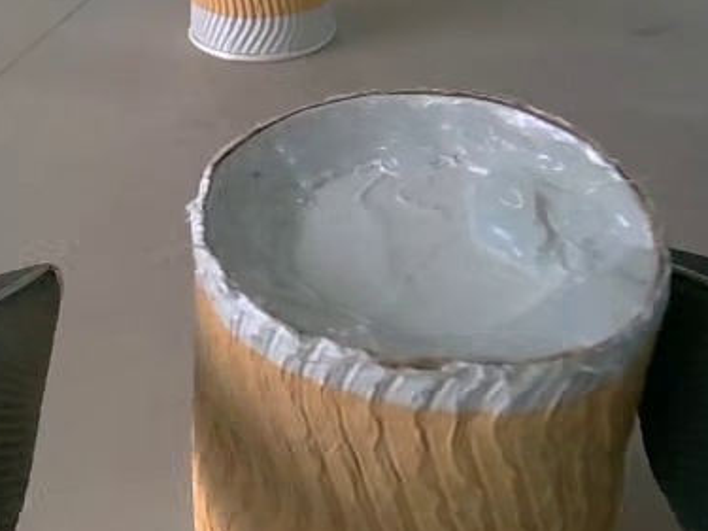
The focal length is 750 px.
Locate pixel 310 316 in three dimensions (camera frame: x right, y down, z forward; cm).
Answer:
(-0.5, 0.5, 7.6)

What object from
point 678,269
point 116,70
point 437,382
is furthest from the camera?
point 116,70

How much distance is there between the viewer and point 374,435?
72mm

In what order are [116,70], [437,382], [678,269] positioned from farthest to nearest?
1. [116,70]
2. [678,269]
3. [437,382]

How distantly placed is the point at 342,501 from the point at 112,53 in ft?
0.998

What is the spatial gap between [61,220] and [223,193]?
158 millimetres

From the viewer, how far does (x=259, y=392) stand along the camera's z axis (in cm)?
7.6

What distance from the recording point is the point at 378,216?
0.091 m

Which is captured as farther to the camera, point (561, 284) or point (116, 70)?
point (116, 70)

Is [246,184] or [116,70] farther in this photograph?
[116,70]

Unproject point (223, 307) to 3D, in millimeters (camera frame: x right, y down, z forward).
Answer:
(-14, 4, 77)

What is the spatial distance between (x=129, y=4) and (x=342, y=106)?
0.327 meters

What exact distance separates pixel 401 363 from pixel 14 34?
1.162 feet

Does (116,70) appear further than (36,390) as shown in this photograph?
Yes

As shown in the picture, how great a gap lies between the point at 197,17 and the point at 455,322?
0.287 m

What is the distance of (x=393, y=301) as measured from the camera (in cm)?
7.9

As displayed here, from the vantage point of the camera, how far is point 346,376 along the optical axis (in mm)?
70

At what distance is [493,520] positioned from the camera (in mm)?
76

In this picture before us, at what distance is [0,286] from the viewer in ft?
0.271

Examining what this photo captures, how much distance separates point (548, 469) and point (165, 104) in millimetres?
252

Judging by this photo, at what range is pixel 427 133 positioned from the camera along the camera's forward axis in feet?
0.331

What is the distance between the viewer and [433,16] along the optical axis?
0.367m

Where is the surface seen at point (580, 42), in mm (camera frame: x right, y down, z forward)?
(99, -99, 341)
